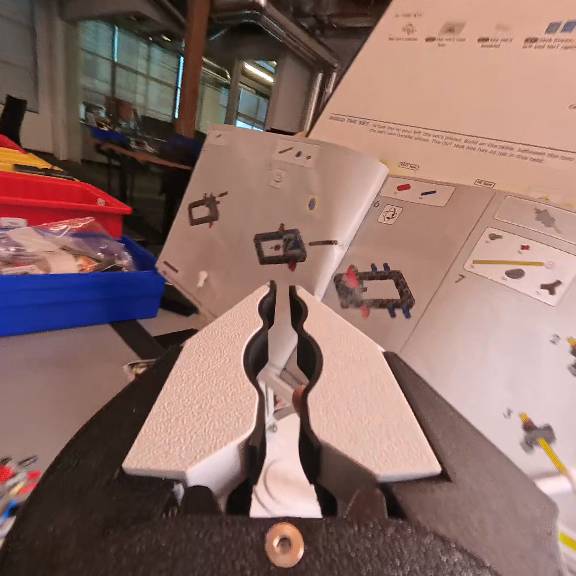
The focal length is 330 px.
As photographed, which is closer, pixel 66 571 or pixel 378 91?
pixel 66 571

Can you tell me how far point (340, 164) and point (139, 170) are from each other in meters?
3.736

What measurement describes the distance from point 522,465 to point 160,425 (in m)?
0.213

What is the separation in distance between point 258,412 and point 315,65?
574.4 cm

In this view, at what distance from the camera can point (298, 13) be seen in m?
4.140

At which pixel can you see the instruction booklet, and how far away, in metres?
(507,306), 0.202 metres

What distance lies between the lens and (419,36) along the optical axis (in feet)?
1.034

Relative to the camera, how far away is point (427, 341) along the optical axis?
8.46 inches

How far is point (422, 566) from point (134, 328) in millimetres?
612

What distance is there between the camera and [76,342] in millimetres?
501

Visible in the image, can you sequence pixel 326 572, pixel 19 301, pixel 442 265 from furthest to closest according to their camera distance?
1. pixel 19 301
2. pixel 442 265
3. pixel 326 572

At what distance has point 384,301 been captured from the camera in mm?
238

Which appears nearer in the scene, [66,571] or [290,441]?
[66,571]

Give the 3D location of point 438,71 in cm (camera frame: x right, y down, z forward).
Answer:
(12.6, -17.9, 29.3)

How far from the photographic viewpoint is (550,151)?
22.9 cm

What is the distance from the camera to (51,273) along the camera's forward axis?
49.7cm

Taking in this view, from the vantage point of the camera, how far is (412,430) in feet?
0.226

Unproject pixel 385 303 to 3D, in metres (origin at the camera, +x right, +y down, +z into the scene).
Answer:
(0.071, 0.013, 0.237)

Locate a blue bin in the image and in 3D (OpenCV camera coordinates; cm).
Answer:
(52, 294), at (-34.8, 1.2, 48.2)
